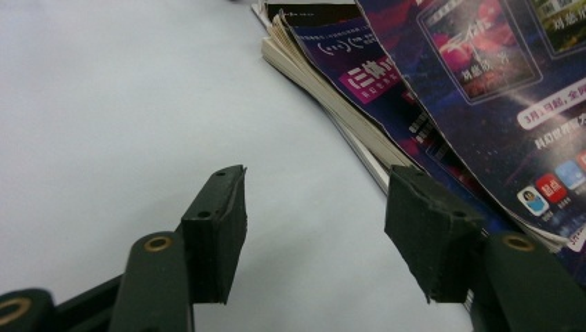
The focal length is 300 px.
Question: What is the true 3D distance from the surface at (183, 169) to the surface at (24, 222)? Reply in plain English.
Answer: The straight-line distance between the surface at (183, 169) and the surface at (24, 222) is 6.3 centimeters.

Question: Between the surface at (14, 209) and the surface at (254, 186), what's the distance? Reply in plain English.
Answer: As the crow flies, the surface at (14, 209) to the surface at (254, 186) is 9.8 centimeters.

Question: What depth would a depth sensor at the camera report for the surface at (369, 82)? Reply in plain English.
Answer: The surface at (369, 82) is at a depth of 19.5 centimeters.

